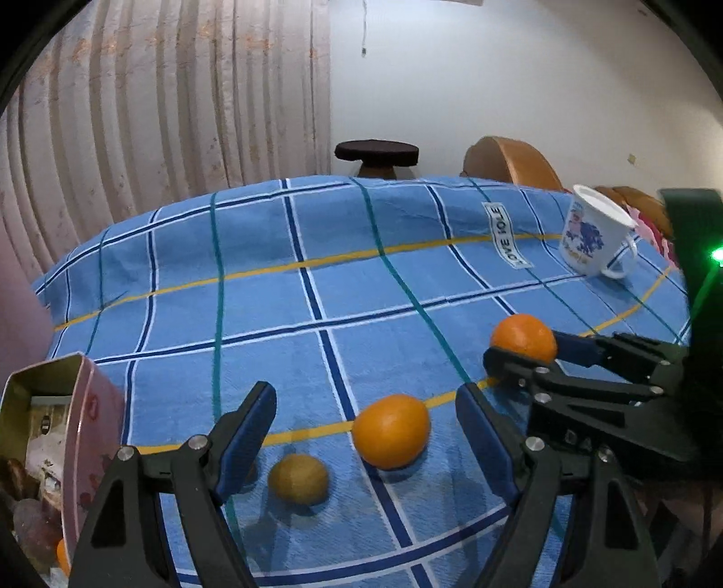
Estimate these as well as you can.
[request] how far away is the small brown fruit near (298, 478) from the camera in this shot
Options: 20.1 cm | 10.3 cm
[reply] 10.3 cm
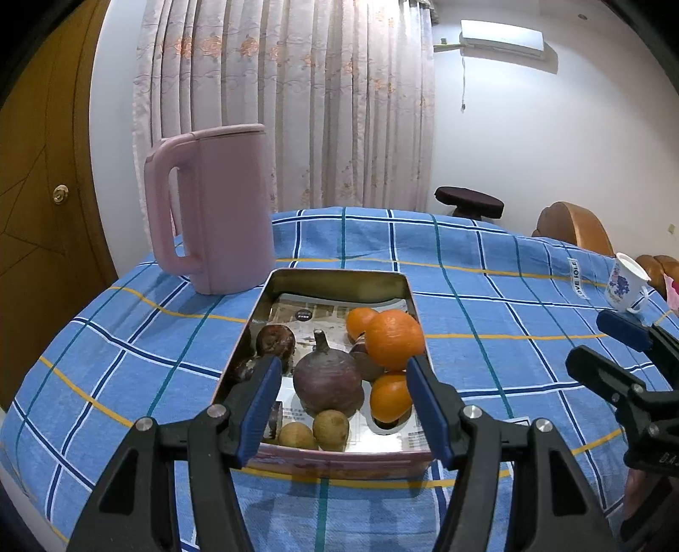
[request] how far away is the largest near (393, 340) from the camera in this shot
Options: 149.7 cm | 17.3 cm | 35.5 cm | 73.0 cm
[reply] 17.3 cm
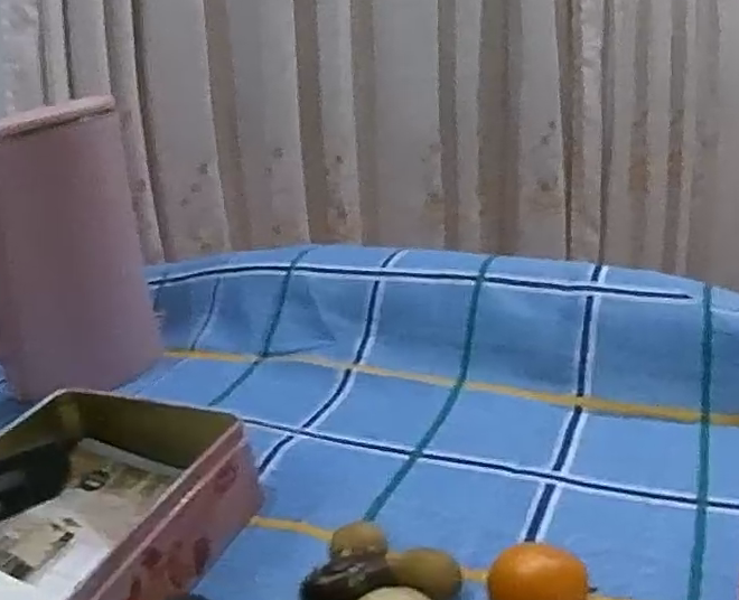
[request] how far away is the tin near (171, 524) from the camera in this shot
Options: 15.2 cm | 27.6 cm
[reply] 27.6 cm
